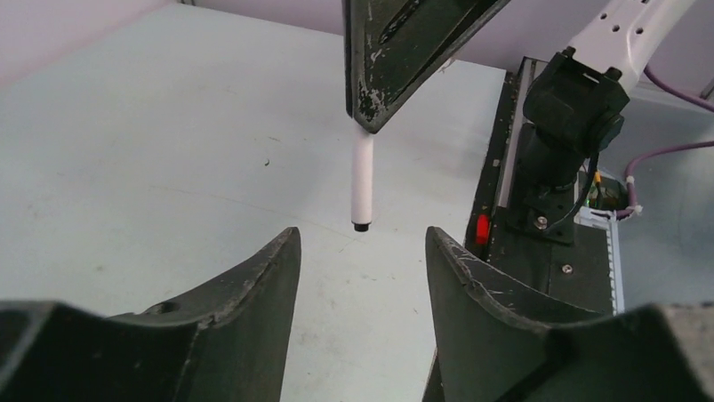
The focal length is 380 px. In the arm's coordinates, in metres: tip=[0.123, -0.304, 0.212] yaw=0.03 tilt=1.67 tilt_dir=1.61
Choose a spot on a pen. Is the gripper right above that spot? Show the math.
Pen: at (362, 176)
Going straight down, the gripper lands at: (359, 399)
Error right in the image ≈ -0.001 m
Error up in the image ≈ 0.032 m
Image right, in the arm's axes = (cos(yaw), sin(yaw)) = (cos(0.03), sin(0.03)) = (1.000, 0.030)
Image up, in the arm's axes = (-sin(yaw), cos(yaw)) = (-0.030, 1.000)
Move = error right × image right + error up × image up = -0.001 × (1.000, 0.030) + 0.032 × (-0.030, 1.000) = (-0.002, 0.032) m
New position = tip + move = (0.123, -0.304) + (-0.002, 0.032) = (0.121, -0.272) m
Distance to move = √((-0.002)² + 0.032²) = 0.032 m
Lined up (within 0.02 m)? 0.032 ≥ 0.02, so no
